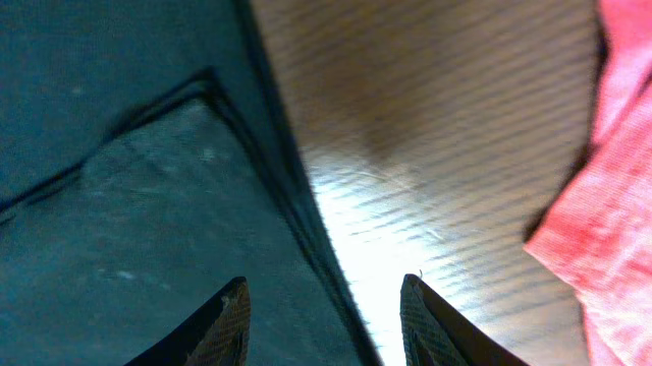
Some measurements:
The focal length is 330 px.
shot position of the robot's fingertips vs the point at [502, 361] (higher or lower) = higher
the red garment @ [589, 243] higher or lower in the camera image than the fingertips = higher
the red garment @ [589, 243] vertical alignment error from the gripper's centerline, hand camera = 5 millimeters up
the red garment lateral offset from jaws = 92 millimeters to the right
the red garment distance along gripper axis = 23 millimeters
